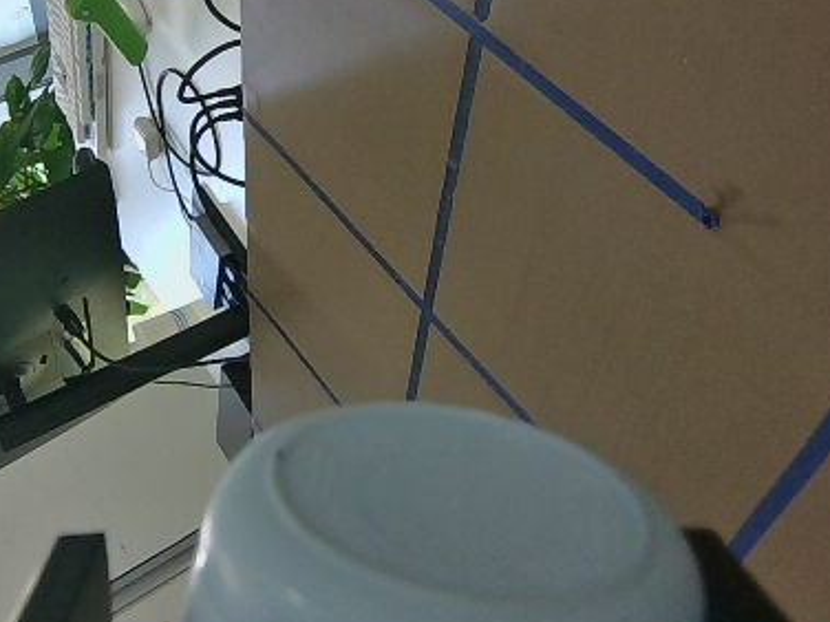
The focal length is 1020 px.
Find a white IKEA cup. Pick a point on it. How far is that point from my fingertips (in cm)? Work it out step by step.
Where the fingertips would meet: pixel (379, 574), depth ~ 16.0 cm
White IKEA cup: pixel (413, 561), depth ~ 10.7 cm
Forward = object depth - fingertip depth = 10.7 - 16.0 = -5.3 cm
Right of the fingertips ~ 0.0 cm
Down from the fingertips ~ -2.1 cm
Distance = sqrt(forward**2 + right**2 + down**2) = sqrt((-5.3)**2 + 0.0**2 + (-2.1)**2) = 5.7 cm
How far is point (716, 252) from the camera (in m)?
0.447
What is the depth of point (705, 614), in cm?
12.1
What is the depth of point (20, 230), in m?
1.011
